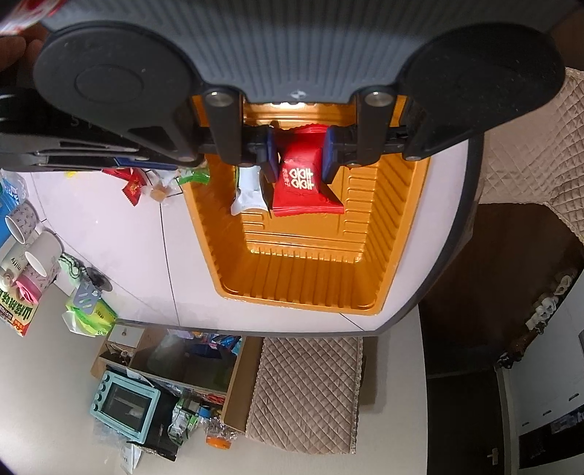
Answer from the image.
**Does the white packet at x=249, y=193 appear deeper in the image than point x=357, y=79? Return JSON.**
{"answer": true}

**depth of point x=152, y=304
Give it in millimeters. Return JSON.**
{"answer_mm": 564}

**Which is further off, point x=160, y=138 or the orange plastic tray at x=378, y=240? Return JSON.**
{"answer": "orange plastic tray at x=378, y=240"}

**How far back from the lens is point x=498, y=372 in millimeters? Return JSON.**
{"answer_mm": 2059}

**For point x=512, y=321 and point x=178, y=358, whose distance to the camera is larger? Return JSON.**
{"answer": "point x=512, y=321"}

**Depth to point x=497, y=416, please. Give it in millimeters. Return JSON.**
{"answer_mm": 1752}

